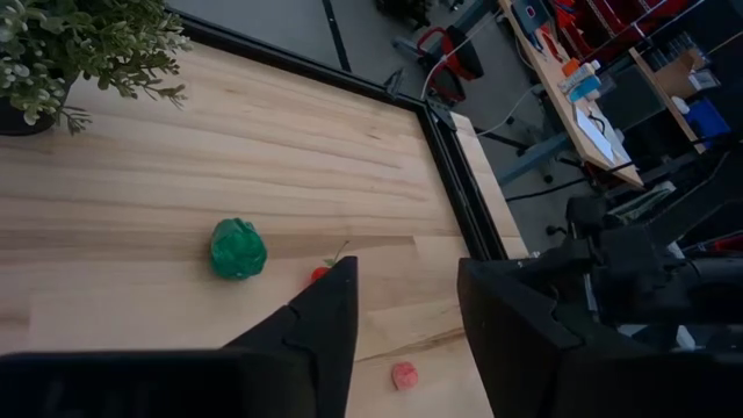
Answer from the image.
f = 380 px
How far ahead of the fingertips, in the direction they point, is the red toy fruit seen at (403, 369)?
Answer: ~220 mm
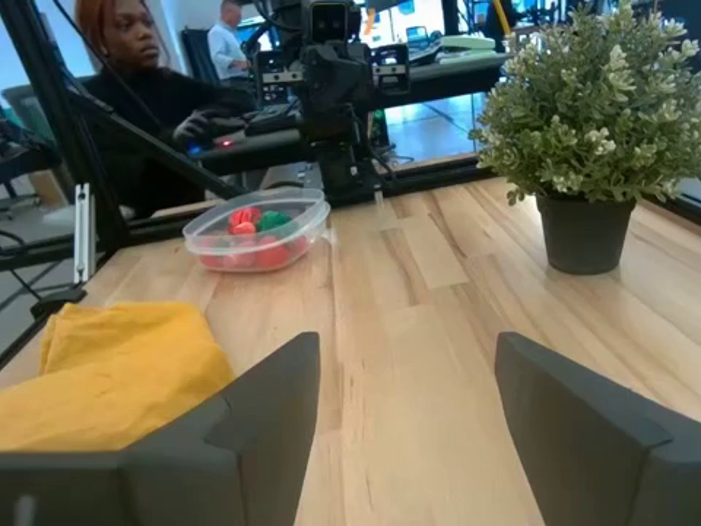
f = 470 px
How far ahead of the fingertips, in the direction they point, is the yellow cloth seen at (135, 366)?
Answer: ~214 mm
